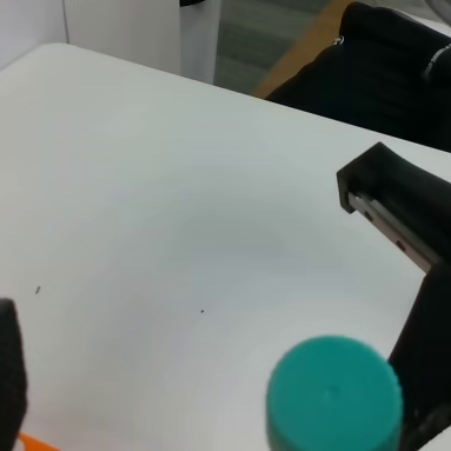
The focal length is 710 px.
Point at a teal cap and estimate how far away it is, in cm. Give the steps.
Position in the image: (335, 395)
Edge pixels: (267, 393), (400, 393)
Size in the image = 400 - 267 = 133 px
True size ≈ 2.2 cm
Distance from the camera = focal length * true size / size in the image = 710 * 2.2 / 133 = 11.7 cm
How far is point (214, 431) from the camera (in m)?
0.465
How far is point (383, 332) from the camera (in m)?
0.547
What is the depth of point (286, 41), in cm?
236.2
